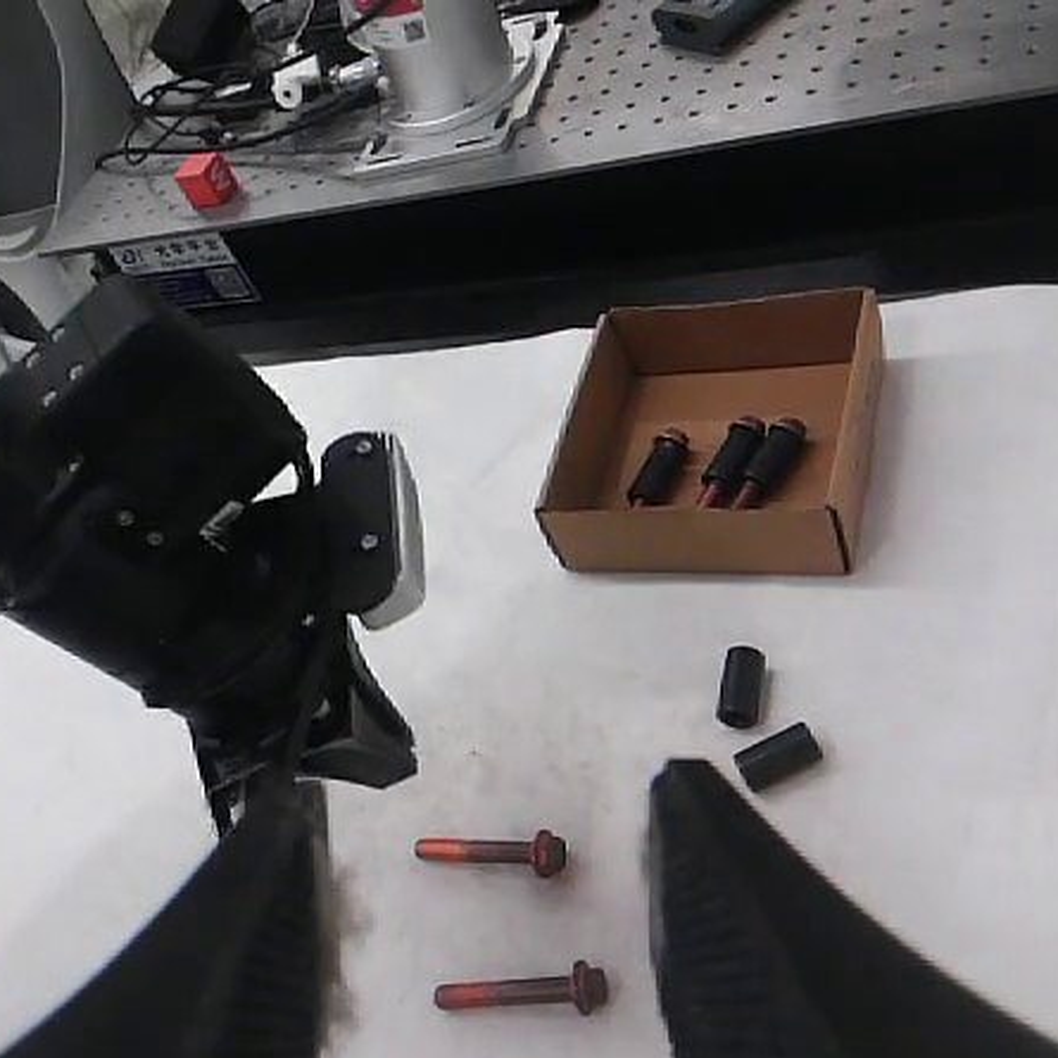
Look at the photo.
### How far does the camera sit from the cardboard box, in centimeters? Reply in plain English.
In camera coordinates, the cardboard box has a depth of 56.2 centimetres.

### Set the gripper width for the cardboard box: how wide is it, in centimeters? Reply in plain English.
The cardboard box measures 15.6 centimetres across.

